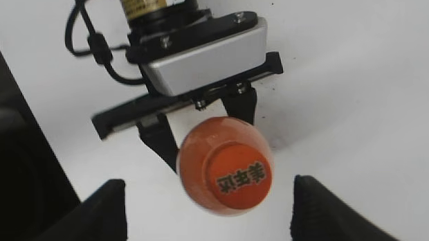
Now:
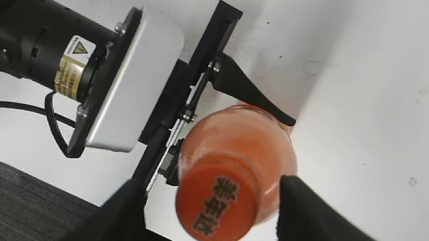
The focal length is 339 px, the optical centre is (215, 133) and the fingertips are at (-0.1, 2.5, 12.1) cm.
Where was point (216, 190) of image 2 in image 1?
[250, 169]
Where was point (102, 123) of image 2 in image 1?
[174, 62]
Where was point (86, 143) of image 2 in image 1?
[150, 65]
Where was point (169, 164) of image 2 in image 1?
[151, 125]
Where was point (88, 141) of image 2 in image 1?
[153, 65]
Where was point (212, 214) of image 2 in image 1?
[236, 181]
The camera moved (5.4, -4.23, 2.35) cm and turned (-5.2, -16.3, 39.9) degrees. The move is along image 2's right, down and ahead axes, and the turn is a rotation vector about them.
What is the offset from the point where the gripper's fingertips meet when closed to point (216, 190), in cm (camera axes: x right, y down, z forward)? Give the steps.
In image 1: (250, 169)
Lens distortion: small
Without the rotation = (250, 169) rotated by (5.2, 16.3, -39.9) degrees = (351, 75)
Disparity in x = 351 - 216 = 135 px
Pixels from centre = 351 - 215 = 136 px
Depth = (focal length * move right - pixels from centre * move ahead) / disparity = (339 * 5.4 - 136 * 2.35) / 135 = (1830.6 - 319.6) / 135 = 1511 / 135 = 11.2 cm
Right of the camera = (x - centre x) * depth / focal length = (216 - 215) * 11.2 / 339 = 0.0 cm
Down from the camera = (y - centre y) * depth / focal length = (190 - 133) * 11.2 / 339 = 1.9 cm
Offset = (right, down, depth) - fingertips = (0.0, 1.9, 11.2) - (-0.1, 2.5, 12.1) = (0.1, -0.6, -0.9) cm
Would the fingertips close on that exact spot? yes
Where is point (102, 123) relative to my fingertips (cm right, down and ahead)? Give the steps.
In image 1: (174, 62)
Lens distortion: small
Without the rotation = (174, 62) rotated by (5.2, 16.3, -39.9) degrees = (217, 44)
Disparity in x = 217 - 102 = 115 px
Pixels from centre = 217 - 215 = 2 px
Depth = (focal length * move right - pixels from centre * move ahead) / disparity = (339 * 5.4 - 2 * 2.35) / 115 = (1830.6 - 4.7) / 115 = 1825.9 / 115 = 15.9 cm
Right of the camera = (x - centre x) * depth / focal length = (102 - 215) * 15.9 / 339 = -5.3 cm
Down from the camera = (y - centre y) * depth / focal length = (123 - 133) * 15.9 / 339 = -0.5 cm
Offset = (right, down, depth) - fingertips = (-5.3, -0.5, 15.9) - (-0.1, 2.5, 12.1) = (-5.2, -3.0, 3.8) cm
Would the fingertips close on that exact spot? no
